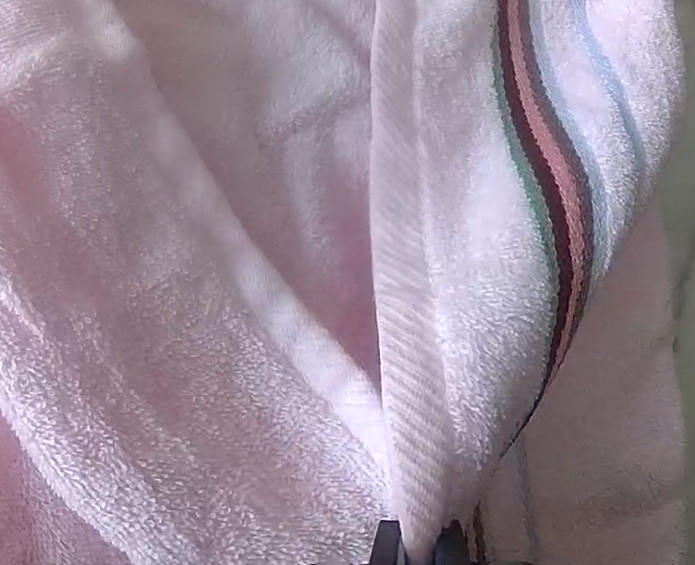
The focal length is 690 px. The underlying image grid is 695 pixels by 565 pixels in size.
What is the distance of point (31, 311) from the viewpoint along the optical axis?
154 mm

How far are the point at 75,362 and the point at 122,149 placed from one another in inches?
2.14

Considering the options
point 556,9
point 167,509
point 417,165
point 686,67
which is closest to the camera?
point 167,509

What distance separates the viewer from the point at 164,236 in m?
0.171

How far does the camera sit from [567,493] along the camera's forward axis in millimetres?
221

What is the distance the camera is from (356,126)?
0.215 meters

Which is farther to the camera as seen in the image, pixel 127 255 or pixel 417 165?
pixel 417 165

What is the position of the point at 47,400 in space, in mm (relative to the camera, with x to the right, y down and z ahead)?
(-73, 26, 153)

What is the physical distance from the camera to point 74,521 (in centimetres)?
15.7

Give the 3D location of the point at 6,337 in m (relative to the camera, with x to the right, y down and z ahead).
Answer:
(-0.082, 0.011, 0.151)

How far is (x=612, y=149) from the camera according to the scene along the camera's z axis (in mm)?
212

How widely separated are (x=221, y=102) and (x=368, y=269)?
0.068m

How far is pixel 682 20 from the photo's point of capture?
30.9 centimetres

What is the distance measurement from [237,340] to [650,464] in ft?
0.544

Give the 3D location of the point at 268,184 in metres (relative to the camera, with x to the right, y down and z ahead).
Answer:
(-0.023, -0.029, 0.199)

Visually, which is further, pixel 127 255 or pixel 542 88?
pixel 542 88

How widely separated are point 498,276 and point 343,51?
96 mm

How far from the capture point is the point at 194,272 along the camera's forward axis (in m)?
0.172

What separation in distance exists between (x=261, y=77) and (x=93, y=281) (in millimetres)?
87

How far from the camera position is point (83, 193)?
0.537ft

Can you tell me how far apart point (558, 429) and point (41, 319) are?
0.167 metres

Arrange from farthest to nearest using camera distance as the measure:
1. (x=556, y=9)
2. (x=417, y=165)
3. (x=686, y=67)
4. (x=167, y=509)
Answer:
(x=686, y=67) → (x=556, y=9) → (x=417, y=165) → (x=167, y=509)

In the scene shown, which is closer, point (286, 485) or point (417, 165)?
point (286, 485)
